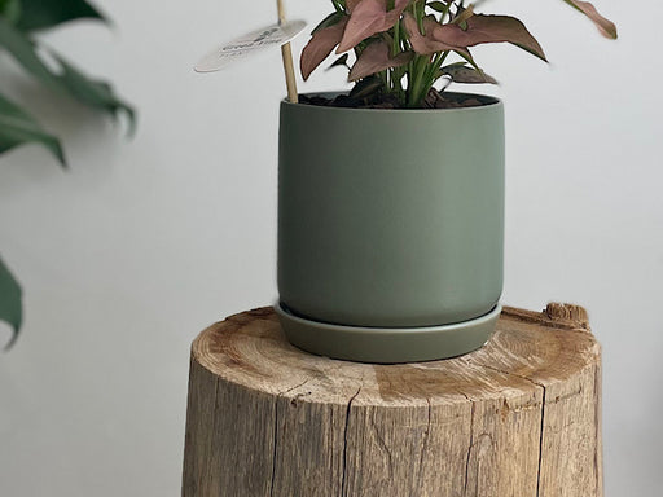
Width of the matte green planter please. 0.138 m
